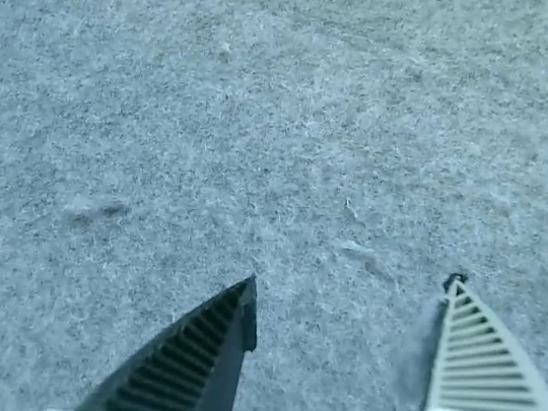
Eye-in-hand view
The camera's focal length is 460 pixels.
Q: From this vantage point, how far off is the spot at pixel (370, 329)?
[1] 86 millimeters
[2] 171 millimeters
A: 2
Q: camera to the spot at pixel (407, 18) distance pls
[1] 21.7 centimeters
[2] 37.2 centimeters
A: 1
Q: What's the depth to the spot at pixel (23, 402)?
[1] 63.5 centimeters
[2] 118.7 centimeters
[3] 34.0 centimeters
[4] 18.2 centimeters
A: 4
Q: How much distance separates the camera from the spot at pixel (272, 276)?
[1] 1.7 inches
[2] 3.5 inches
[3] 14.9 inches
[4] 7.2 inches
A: 4
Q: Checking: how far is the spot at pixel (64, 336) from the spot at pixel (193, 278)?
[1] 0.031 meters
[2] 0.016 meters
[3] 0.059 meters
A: 3
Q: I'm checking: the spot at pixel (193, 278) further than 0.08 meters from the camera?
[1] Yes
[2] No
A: 1
